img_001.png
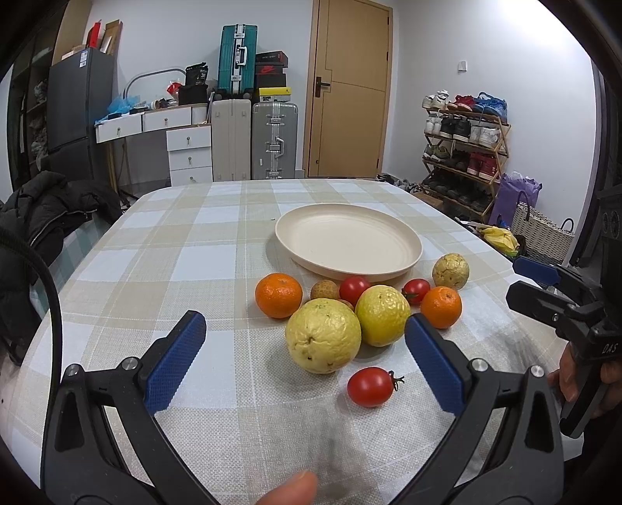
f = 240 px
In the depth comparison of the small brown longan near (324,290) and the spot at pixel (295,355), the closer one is the spot at pixel (295,355).
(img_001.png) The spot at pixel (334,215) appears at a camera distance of 457 millimeters.
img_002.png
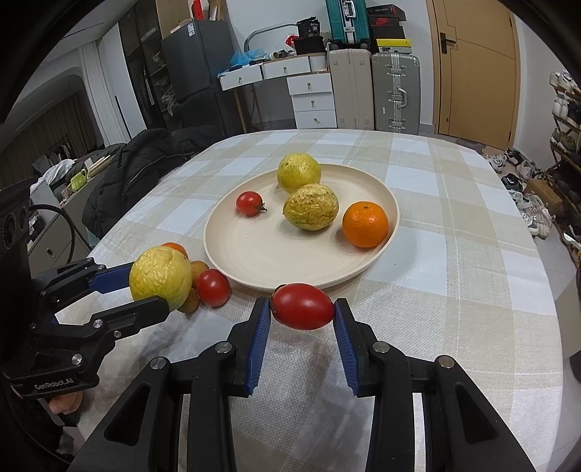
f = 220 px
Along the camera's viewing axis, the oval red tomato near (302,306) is 108 millimeters out.
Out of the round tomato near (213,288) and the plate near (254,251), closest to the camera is the round tomato.
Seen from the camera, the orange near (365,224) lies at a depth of 178 millimeters.
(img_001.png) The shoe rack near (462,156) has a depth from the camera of 1535 millimeters.
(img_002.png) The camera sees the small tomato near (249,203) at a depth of 245 millimeters.
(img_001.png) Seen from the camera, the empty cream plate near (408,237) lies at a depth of 380 millimeters.
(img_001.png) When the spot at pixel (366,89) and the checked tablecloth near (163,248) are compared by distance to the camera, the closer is the checked tablecloth near (163,248).
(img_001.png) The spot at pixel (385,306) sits 192 millimeters from the camera.
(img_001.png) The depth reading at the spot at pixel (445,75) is 1593 millimeters.
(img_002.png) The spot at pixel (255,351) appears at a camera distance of 80 millimeters.
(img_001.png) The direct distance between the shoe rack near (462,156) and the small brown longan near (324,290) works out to 1954 millimeters.
